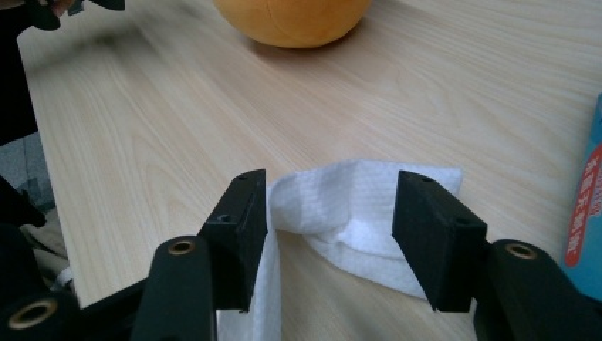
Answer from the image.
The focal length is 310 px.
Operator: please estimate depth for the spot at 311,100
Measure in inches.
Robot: About 8.9in.
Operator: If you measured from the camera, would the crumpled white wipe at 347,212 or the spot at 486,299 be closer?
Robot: The spot at 486,299.
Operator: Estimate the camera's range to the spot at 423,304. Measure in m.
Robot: About 0.133m.
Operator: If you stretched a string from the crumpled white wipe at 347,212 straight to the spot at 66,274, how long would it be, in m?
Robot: About 0.261m.
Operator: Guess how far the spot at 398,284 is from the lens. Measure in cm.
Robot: About 13.6cm.
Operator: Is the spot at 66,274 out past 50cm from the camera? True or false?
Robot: False.
